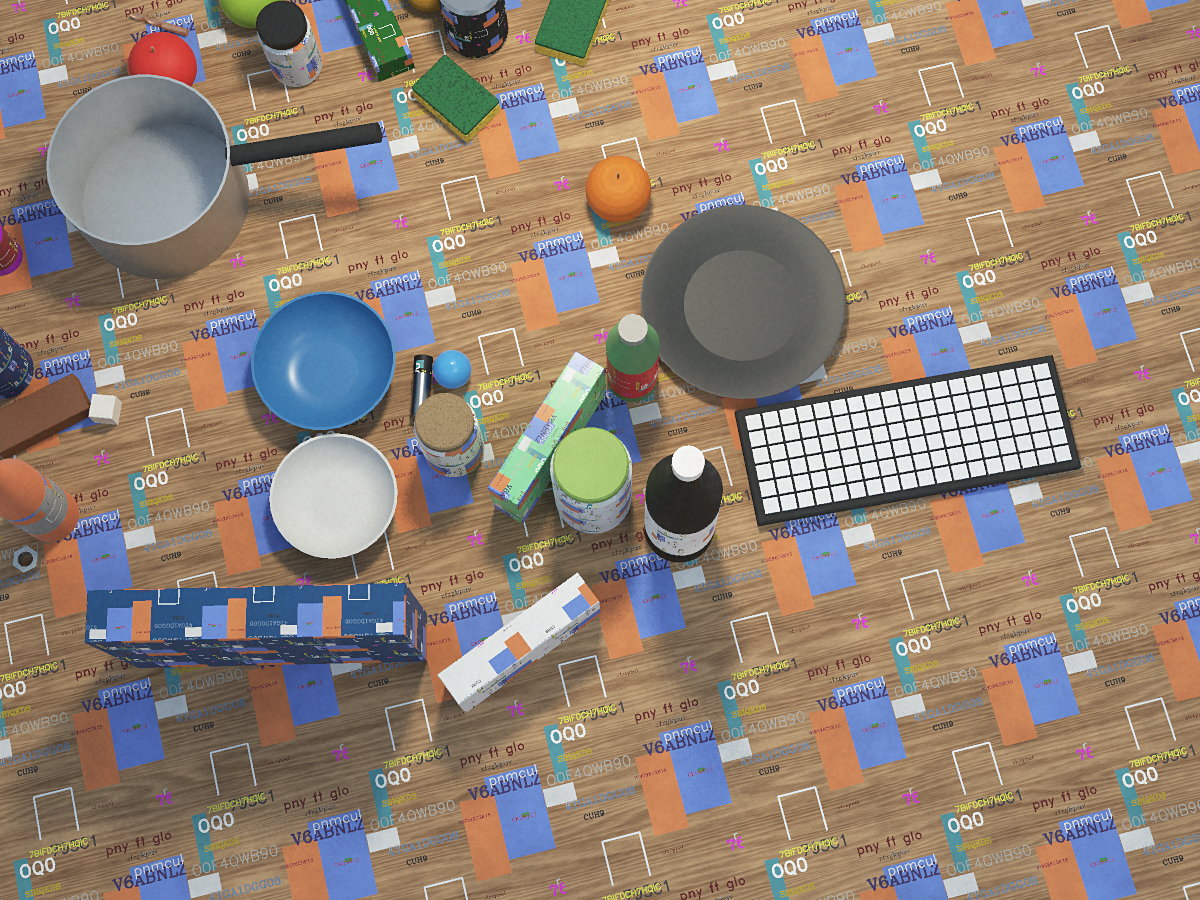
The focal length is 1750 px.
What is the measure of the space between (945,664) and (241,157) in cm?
93.5

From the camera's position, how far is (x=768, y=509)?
1.889 metres

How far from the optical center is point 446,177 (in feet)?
6.591

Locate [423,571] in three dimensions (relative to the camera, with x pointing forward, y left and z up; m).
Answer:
(1.895, 0.192, -0.132)

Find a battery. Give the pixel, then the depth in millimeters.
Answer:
[421, 381], 1927 millimeters

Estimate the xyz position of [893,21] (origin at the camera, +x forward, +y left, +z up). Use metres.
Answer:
(2.049, -0.345, 0.503)

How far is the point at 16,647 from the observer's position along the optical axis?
188.1cm

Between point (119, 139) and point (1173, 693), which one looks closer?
point (1173, 693)

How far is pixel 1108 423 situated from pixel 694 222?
0.510 metres

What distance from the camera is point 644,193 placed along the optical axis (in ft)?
6.378

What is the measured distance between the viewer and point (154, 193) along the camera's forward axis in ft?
6.579

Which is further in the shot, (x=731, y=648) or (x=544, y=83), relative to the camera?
(x=544, y=83)

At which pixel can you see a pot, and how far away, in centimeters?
(163, 173), 201.1 centimeters

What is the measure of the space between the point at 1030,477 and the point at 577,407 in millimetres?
504

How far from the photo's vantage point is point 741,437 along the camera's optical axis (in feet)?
6.277

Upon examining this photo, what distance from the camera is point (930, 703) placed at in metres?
1.851

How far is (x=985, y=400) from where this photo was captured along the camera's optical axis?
191.5 centimetres

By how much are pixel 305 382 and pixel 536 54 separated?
47.4 cm
